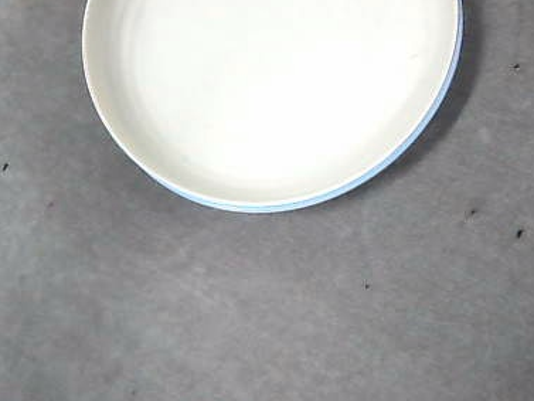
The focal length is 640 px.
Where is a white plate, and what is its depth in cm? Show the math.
Position in the image: (271, 65)
Edges: (85, 76), (452, 76)
Size in pixels = 452 - 85 = 367 px
True size ≈ 20.3 cm
Distance = focal length × true size / size in pixels = 640 × 20.3 / 367 = 35.4 cm
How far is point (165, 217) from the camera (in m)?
0.369
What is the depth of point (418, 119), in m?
0.318
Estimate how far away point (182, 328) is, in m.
0.351
